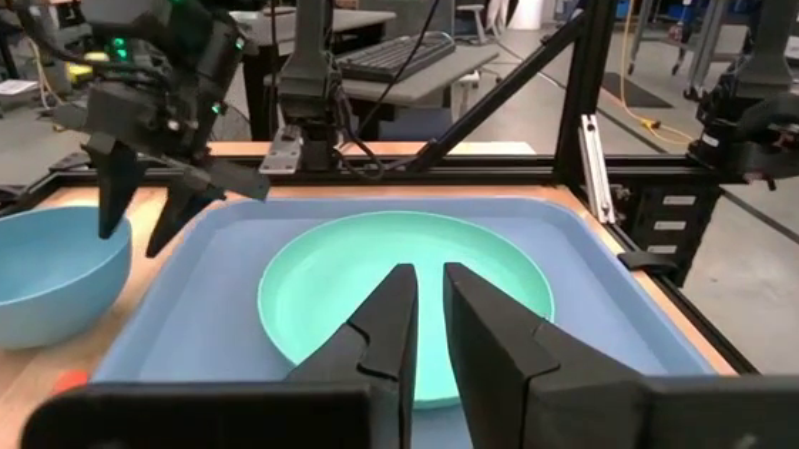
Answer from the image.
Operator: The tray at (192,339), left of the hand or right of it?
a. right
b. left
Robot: b.
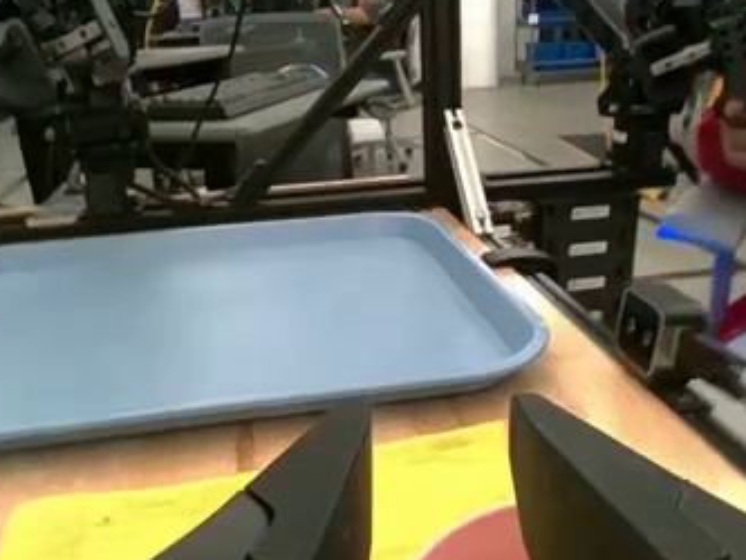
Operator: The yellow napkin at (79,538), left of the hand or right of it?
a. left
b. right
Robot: a.
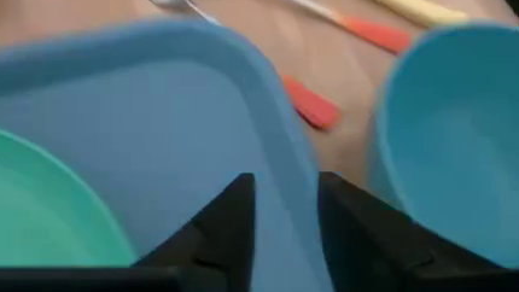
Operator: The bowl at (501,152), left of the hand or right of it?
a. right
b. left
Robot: a.
